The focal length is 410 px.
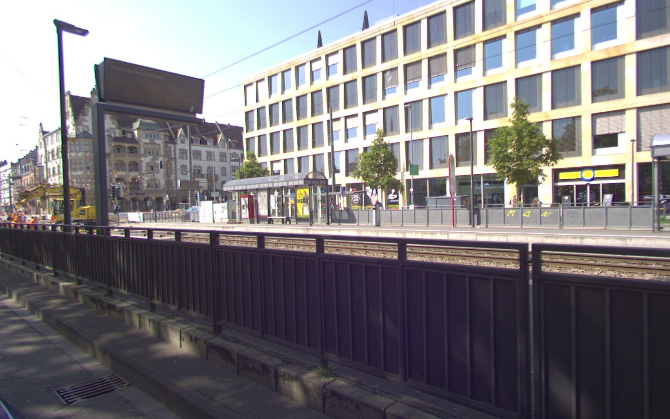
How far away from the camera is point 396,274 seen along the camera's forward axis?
252 inches

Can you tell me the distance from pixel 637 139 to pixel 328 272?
101 feet

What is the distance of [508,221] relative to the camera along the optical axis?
1675cm

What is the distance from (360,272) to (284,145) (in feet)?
161

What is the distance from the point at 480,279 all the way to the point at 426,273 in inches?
33.8

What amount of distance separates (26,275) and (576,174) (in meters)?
33.6

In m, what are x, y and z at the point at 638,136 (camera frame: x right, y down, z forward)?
(20.95, -4.89, 28.44)

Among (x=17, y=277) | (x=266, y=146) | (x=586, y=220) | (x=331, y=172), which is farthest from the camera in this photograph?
(x=266, y=146)

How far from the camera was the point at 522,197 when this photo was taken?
90.8 ft

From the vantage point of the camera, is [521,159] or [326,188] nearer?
[326,188]

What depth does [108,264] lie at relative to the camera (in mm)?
5628

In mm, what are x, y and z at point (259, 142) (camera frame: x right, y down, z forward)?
(-10668, -9219, 58669)

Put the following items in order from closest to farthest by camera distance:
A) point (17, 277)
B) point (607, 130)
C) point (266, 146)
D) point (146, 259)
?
point (146, 259)
point (17, 277)
point (607, 130)
point (266, 146)

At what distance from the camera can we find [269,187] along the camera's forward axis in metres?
24.5

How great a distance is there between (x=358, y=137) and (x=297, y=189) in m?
21.9

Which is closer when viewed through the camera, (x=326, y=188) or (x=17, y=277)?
(x=17, y=277)

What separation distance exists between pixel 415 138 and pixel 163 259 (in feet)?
124

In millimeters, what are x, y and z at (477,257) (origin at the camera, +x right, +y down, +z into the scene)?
(4160, 1374, 12048)

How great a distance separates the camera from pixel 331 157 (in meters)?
41.4

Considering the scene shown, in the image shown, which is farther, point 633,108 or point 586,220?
point 633,108

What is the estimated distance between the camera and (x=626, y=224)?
1401 centimetres

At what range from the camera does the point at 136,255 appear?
16.6ft

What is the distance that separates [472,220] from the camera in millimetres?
17789
